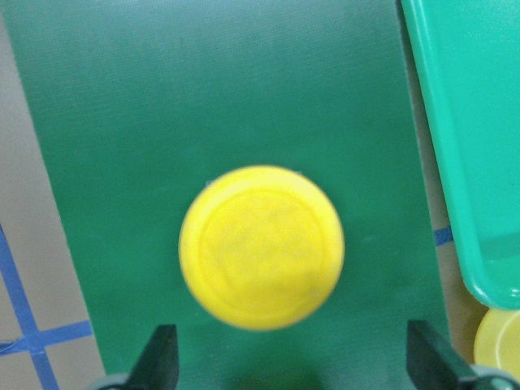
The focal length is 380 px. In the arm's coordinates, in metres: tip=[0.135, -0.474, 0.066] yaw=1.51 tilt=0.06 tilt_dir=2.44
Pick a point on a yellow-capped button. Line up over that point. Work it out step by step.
Yellow-capped button: pixel (262, 247)
Spot straight below the gripper: (289, 330)
Offset right in the picture ~ -0.011 m
Offset up in the picture ~ 0.039 m
Picture right, in the arm's axes = (cos(yaw), sin(yaw)) = (cos(1.51), sin(1.51)) = (0.061, 0.998)
Picture up, in the arm's axes = (-sin(yaw), cos(yaw)) = (-0.998, 0.061)
Move = offset right * picture right + offset up * picture up = -0.011 * (0.061, 0.998) + 0.039 * (-0.998, 0.061) = (-0.040, -0.009) m
New position = tip + move = (0.135, -0.474) + (-0.040, -0.009) = (0.095, -0.483) m
Distance to move = sqrt((-0.040)**2 + (-0.009)**2) = 0.041 m
Lined up before moving (within 0.02 m)? 0.041 >= 0.02, so no
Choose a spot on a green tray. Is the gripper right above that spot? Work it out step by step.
Green tray: pixel (465, 41)
Spot straight below the gripper: (289, 330)
Offset right in the picture ~ 0.108 m
Offset up in the picture ~ 0.139 m
Picture right, in the arm's axes = (cos(yaw), sin(yaw)) = (cos(1.51), sin(1.51)) = (0.061, 0.998)
Picture up, in the arm's axes = (-sin(yaw), cos(yaw)) = (-0.998, 0.061)
Move = offset right * picture right + offset up * picture up = 0.108 * (0.061, 0.998) + 0.139 * (-0.998, 0.061) = (-0.132, 0.116) m
New position = tip + move = (0.135, -0.474) + (-0.132, 0.116) = (0.003, -0.358) m
Distance to move = sqrt((-0.132)**2 + 0.116**2) = 0.176 m
Lined up (within 0.02 m)? 0.176 >= 0.02, so no
